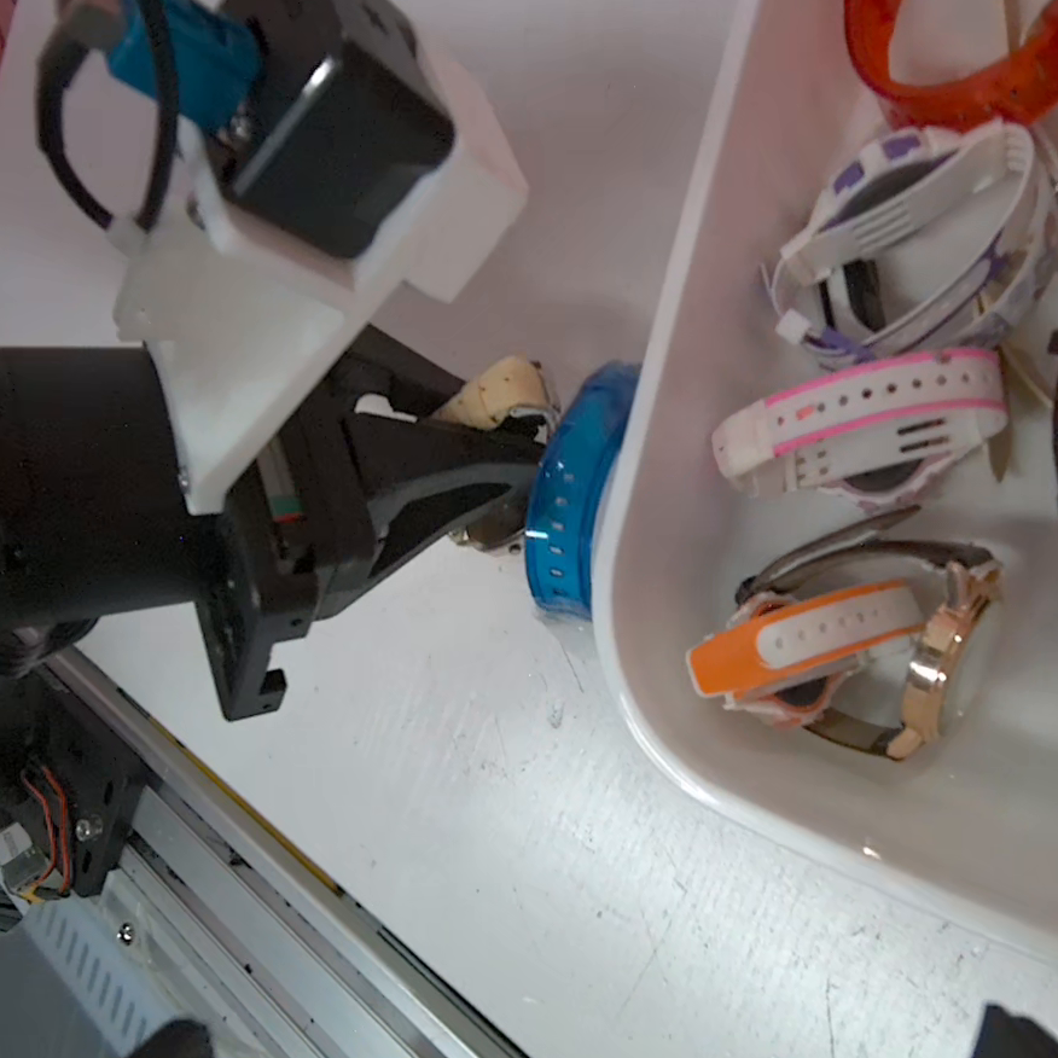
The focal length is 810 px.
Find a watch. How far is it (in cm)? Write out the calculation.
Location: (864, 434)
Edge pixels: (717, 466), (1006, 408)
Size in pixels = √((1006 - 717)² + (466 - 408)²) = 295 px
Actual size ≈ 7.0 cm
Distance = focal length · actual size / size in pixels = 810 · 7.0 / 295 = 19.2 cm
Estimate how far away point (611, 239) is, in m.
0.286
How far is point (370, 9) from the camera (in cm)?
13.8
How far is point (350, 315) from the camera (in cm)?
15.6
